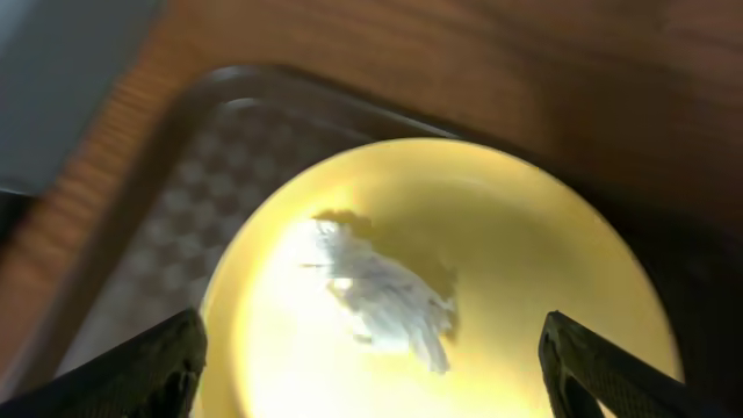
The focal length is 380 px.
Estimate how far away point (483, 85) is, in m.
0.191
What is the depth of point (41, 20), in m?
0.179
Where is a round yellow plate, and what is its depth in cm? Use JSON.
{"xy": [523, 267], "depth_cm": 16.1}
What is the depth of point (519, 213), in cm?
16.2
